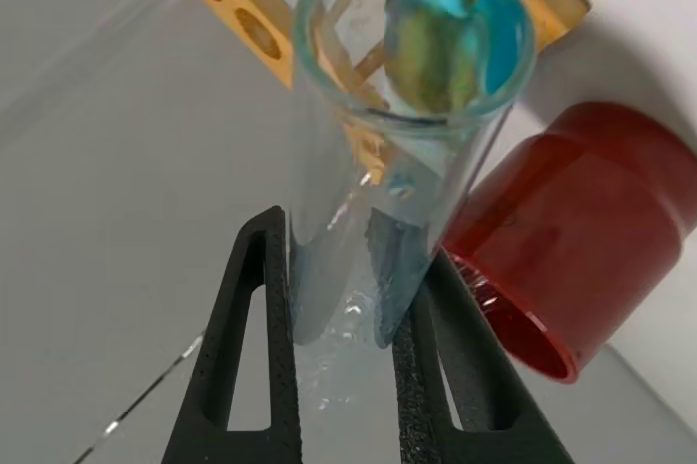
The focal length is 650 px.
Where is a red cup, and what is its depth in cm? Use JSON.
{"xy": [574, 223], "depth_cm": 23.1}
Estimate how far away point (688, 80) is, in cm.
21.4
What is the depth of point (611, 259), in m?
0.231
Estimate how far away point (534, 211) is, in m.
0.235
